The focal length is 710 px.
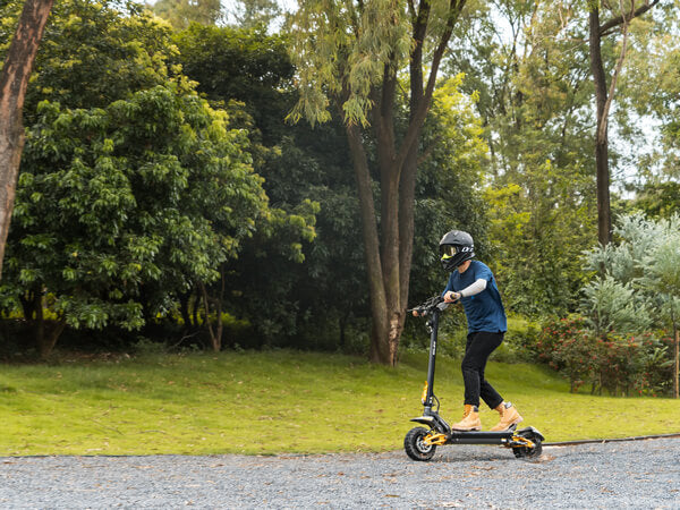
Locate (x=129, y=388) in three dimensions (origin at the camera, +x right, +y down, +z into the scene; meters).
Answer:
(-3.86, 2.44, 13.08)

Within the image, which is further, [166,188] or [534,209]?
[534,209]

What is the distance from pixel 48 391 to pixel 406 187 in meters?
9.84

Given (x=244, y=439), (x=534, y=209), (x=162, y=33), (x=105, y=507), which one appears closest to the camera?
(x=105, y=507)

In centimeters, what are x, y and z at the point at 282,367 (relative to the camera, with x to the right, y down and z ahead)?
(-136, 268, 1694)

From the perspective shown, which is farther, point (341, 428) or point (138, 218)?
point (138, 218)

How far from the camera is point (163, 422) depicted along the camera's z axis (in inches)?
407

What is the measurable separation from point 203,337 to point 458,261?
13.6 metres

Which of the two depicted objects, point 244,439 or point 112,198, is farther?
point 112,198

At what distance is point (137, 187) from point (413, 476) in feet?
31.9

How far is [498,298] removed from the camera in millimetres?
7016

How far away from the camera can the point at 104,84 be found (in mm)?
14039

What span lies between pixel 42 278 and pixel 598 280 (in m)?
13.0

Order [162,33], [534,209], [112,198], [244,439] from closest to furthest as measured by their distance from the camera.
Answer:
[244,439]
[112,198]
[162,33]
[534,209]

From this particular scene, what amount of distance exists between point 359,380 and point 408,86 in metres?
10.0

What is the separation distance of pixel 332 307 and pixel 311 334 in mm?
1045

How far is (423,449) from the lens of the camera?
6605 mm

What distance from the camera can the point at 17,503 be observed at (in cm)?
461

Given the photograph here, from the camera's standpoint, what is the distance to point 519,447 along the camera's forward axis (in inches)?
272

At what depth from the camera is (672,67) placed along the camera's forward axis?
2622 centimetres

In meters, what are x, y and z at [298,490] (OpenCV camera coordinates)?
(-0.30, 1.73, 5.23)

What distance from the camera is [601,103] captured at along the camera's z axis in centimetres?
2131

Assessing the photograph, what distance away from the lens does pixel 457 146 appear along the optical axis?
21656 mm
